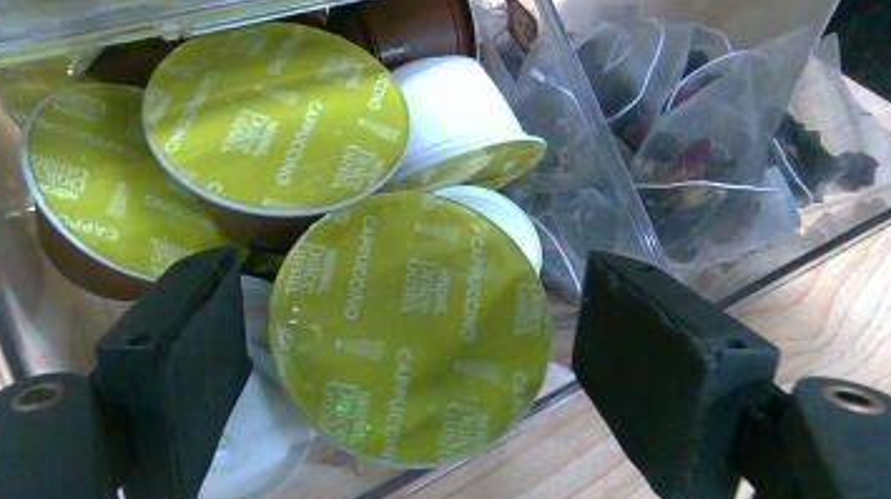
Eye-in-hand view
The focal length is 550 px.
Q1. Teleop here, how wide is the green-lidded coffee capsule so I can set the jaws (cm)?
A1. 5.3

